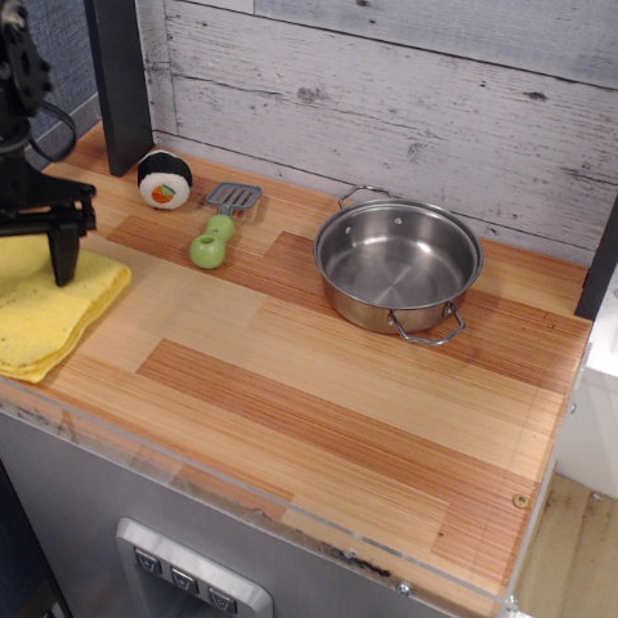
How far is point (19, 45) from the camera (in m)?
0.373
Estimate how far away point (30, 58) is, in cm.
38.9
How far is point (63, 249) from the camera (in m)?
0.469
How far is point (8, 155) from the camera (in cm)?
40.6
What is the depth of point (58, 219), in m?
0.459
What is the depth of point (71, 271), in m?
0.486
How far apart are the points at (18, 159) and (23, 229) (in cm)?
5.6
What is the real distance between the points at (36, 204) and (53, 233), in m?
0.021
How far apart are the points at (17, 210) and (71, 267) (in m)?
0.054
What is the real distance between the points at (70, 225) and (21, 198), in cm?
3.3
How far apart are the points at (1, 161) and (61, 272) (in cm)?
8.8
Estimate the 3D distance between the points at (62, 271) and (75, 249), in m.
0.020
